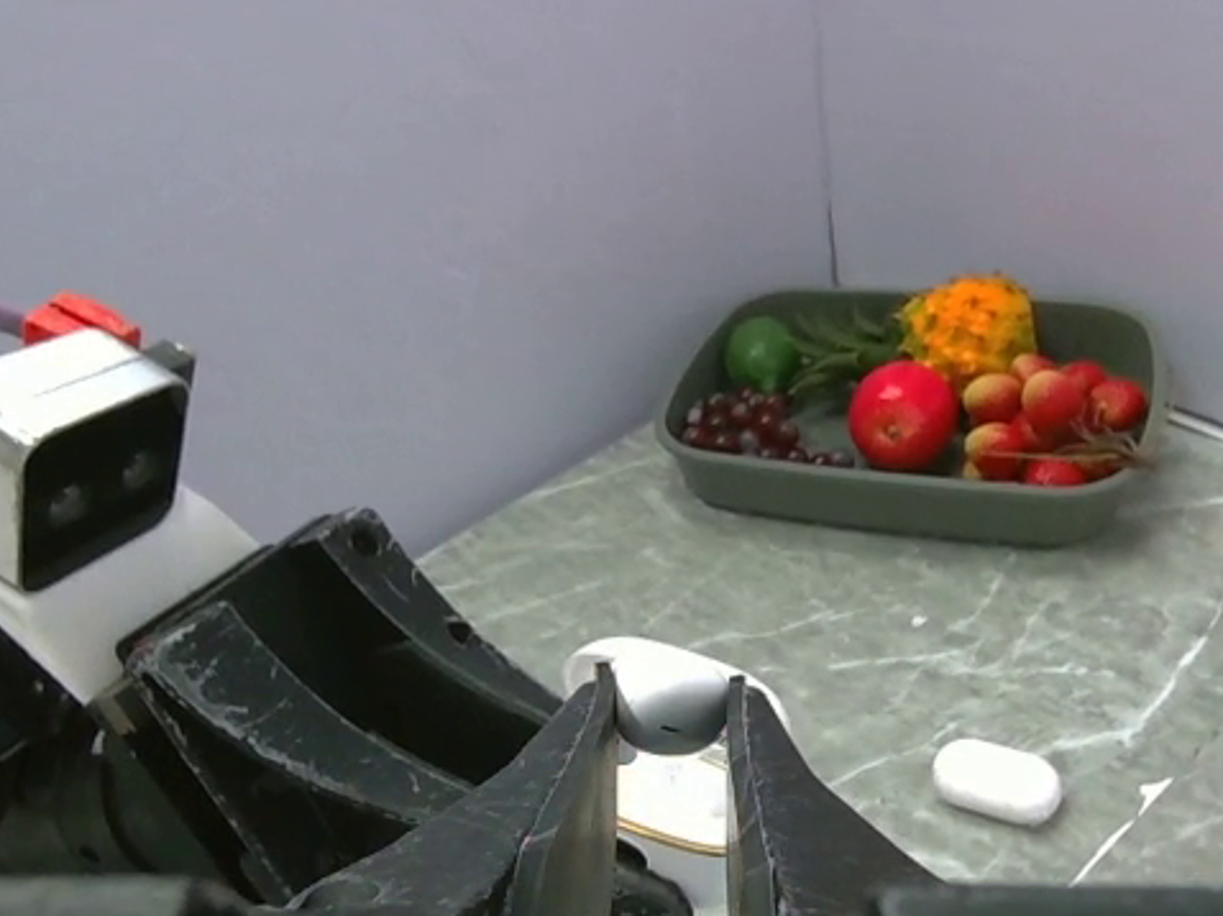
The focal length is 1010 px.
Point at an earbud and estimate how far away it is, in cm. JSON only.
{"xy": [669, 704], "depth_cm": 13.5}
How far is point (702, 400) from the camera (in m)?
0.808
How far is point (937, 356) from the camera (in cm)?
75.4
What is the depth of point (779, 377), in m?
0.814
